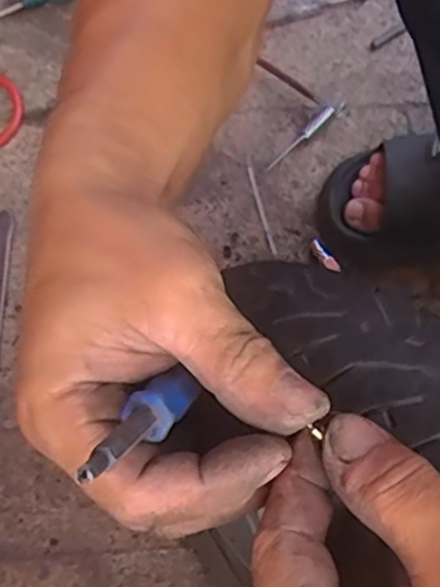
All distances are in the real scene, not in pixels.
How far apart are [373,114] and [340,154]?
2.10 inches

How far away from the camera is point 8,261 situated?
62.1 cm

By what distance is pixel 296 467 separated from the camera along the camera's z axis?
0.184m

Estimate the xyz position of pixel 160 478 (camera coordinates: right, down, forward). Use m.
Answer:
(-0.016, 0.048, 0.177)

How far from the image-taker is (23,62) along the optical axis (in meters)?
0.692

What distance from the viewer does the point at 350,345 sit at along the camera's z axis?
0.241m

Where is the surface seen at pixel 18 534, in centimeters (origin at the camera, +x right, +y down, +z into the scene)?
(-16.0, 19.1, 54.0)

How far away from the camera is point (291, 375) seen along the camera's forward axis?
0.638ft

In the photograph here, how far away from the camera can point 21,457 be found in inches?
22.14

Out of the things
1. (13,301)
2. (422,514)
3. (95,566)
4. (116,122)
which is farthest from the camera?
(13,301)

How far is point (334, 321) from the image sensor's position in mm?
251

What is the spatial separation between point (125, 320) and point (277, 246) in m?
0.438

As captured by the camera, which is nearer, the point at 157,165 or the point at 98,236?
the point at 98,236

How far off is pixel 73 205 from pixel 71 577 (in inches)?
15.81

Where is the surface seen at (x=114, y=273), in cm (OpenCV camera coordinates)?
(-3.1, -0.6, 20.1)

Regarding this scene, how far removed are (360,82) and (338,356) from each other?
50.7 cm

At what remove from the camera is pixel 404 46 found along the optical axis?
0.696 meters

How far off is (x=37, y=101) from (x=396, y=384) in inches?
21.64

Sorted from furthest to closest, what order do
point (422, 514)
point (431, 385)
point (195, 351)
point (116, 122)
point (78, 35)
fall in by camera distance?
point (78, 35) > point (116, 122) > point (431, 385) > point (195, 351) > point (422, 514)

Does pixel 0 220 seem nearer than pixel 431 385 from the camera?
No

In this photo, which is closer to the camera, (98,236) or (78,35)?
(98,236)

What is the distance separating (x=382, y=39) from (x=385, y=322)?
0.536 metres

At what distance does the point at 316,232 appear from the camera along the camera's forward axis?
61.8 cm
